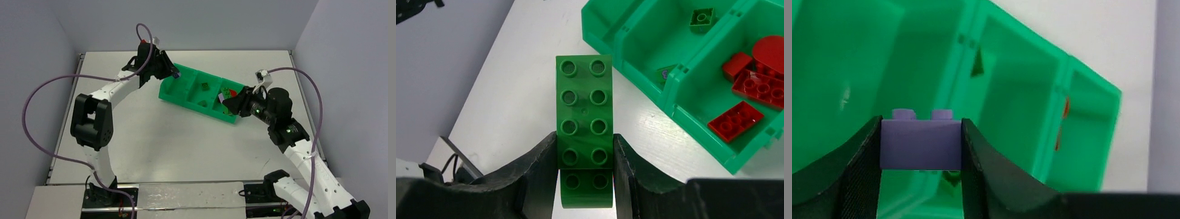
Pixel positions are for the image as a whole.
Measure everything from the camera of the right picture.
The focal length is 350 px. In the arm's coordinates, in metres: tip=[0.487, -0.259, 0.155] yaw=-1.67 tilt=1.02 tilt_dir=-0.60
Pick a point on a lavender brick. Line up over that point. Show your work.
Lavender brick: pixel (921, 141)
Spot straight below the gripper: (922, 123)
Gap right in the image ≈ -0.009 m
Gap up in the image ≈ -0.004 m
Image right, in the arm's axes = (cos(yaw), sin(yaw)) = (cos(-1.67), sin(-1.67)) = (-0.099, -0.995)
Image up, in the arm's axes = (-sin(yaw), cos(yaw)) = (0.995, -0.099)
Move = gap right × image right + gap up × image up = -0.009 × (-0.099, -0.995) + (-0.004) × (0.995, -0.099) = (-0.003, 0.009) m
Goal = tip + move = (0.487, -0.259) + (-0.003, 0.009) = (0.484, -0.250) m
Length of the move = √((-0.003)² + 0.009²) = 0.009 m
Lined up before the move (within 0.02 m)? 0.009 < 0.02, so yes
